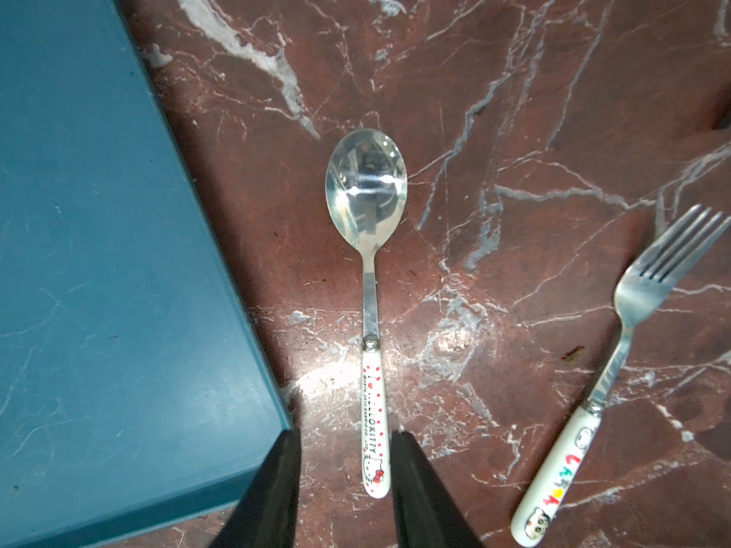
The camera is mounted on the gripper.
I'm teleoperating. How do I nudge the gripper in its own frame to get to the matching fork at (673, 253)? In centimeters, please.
right 15.1 centimeters, up 3.1 centimeters, forward 6.9 centimeters
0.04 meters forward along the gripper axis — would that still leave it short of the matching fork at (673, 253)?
yes
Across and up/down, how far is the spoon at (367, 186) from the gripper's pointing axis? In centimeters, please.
right 0.8 centimeters, up 6.1 centimeters
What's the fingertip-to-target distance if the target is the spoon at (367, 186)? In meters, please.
0.088 meters
